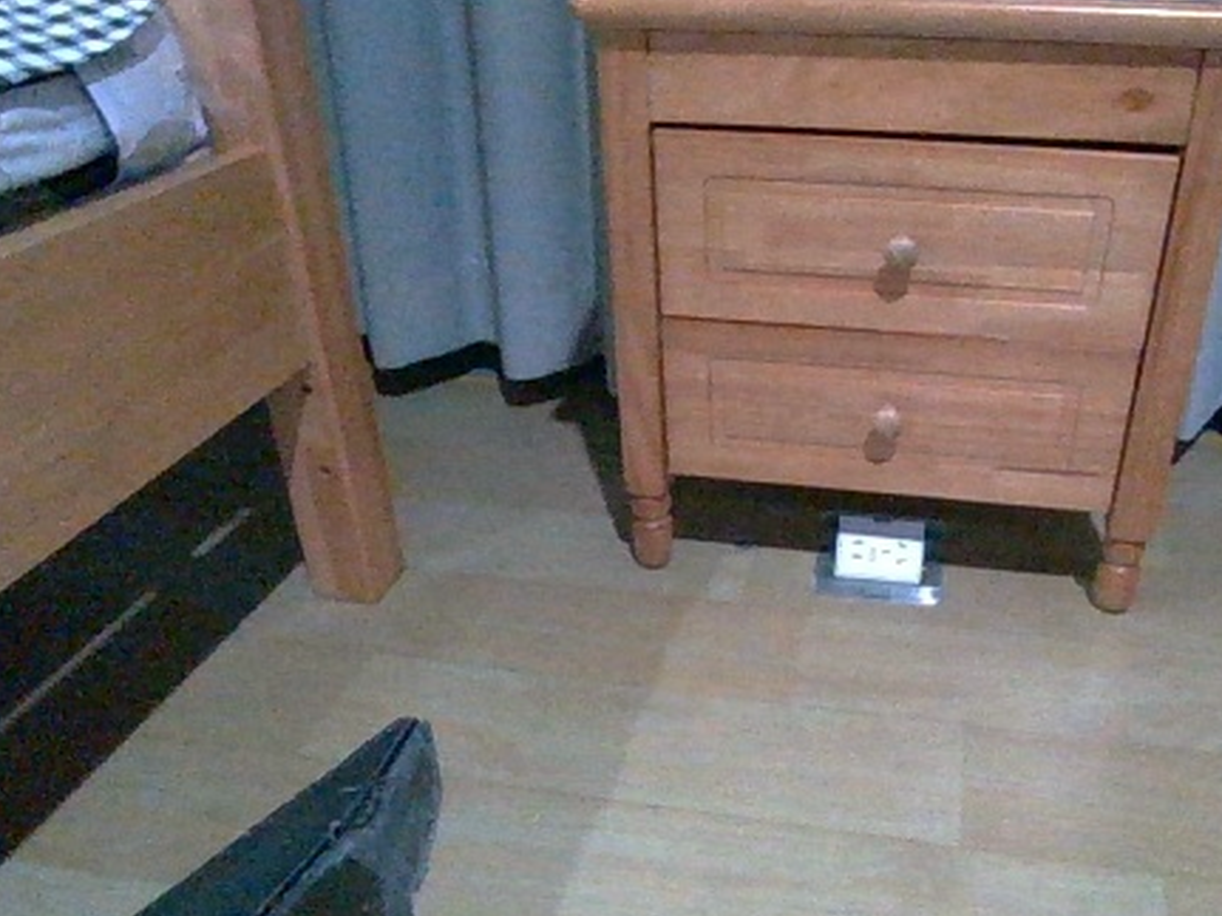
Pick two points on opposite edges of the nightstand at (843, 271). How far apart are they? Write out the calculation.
Real size ≈ 44.6 cm
Opposite edges: (613, 264), (1208, 284)
Apparent size = √((1208 − 613)² + (284 − 264)²) = 595 px
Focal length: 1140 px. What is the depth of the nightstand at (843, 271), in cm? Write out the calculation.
Distance from the camera = focal length × real size / apparent size = 1140 × 44.6 / 595 = 85.5 cm
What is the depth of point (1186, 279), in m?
0.813
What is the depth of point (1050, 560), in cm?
106.4
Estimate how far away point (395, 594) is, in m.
1.003
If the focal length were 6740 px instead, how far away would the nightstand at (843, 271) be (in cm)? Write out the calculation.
Distance from the camera = focal length × real size / apparent size = 6740 × 44.6 / 595 = 505.2 cm
